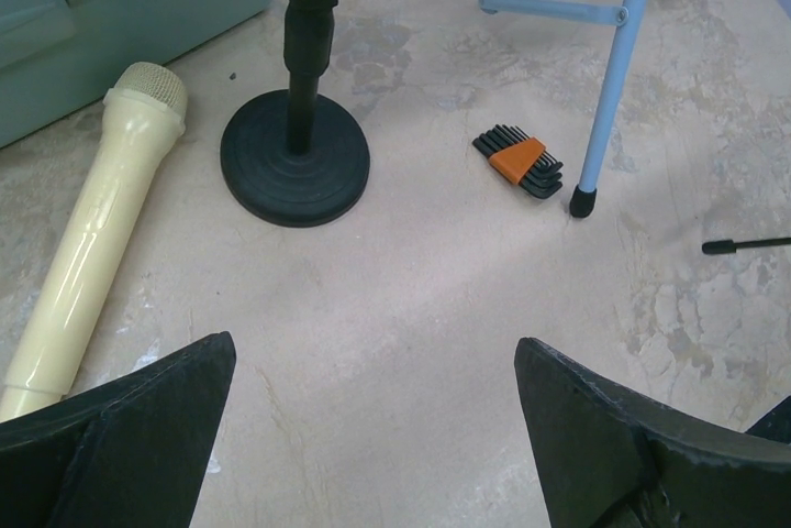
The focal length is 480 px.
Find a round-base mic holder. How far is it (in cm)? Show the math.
Position in the image: (294, 157)
Endpoints: (224, 130), (339, 105)
Size in pixels = √((339 − 224)² + (130 − 105)²) = 118 px
Real size ≈ 8.8 cm
Depth = focal length × real size ÷ size in pixels = 480 × 8.8 ÷ 118 = 35.8 cm
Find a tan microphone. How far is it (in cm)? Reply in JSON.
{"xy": [90, 264], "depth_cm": 27.8}
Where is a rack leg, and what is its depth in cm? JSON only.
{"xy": [603, 110], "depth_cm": 34.0}
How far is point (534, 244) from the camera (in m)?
0.39
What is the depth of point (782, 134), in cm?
50.5
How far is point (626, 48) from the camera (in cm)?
31.0
